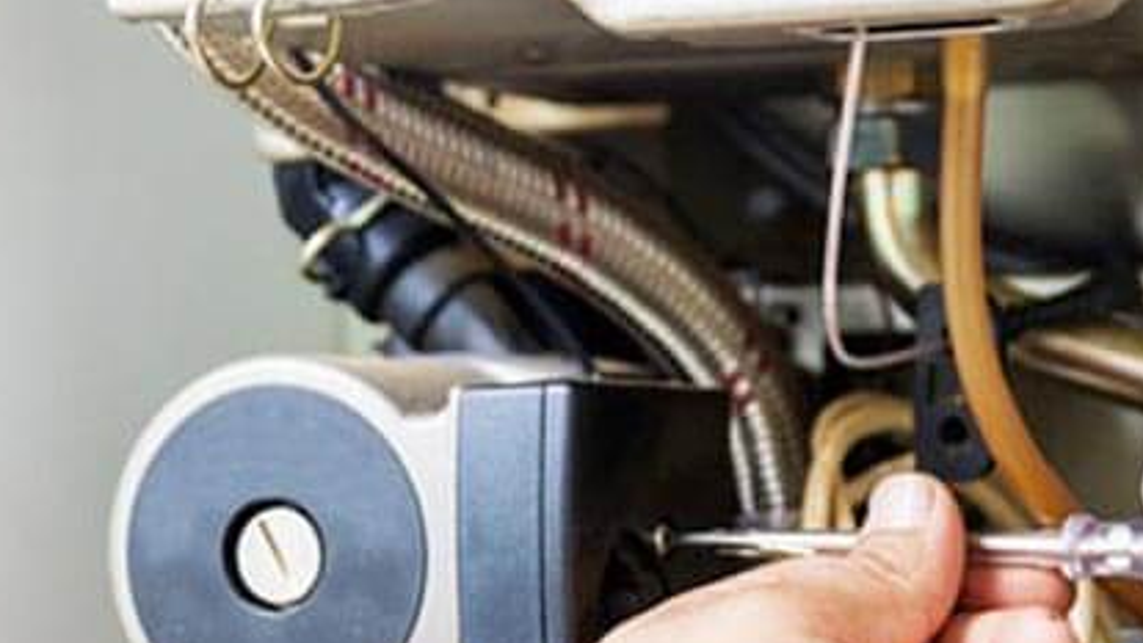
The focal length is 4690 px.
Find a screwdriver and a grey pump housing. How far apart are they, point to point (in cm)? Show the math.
Screwdriver: pixel (987, 547), depth ~ 115.3 cm
Grey pump housing: pixel (393, 539), depth ~ 116.0 cm
Offset across the image ~ 14.7 cm
Depth offset = 116.0 - 115.3 = 0.7 cm
Distance = sqrt(offset across the image**2 + depth offset**2) = sqrt(14.7**2 + 0.7**2) = 14.7 cm
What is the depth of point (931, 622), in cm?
113.7
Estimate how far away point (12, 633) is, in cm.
131.7
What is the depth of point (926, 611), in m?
1.132
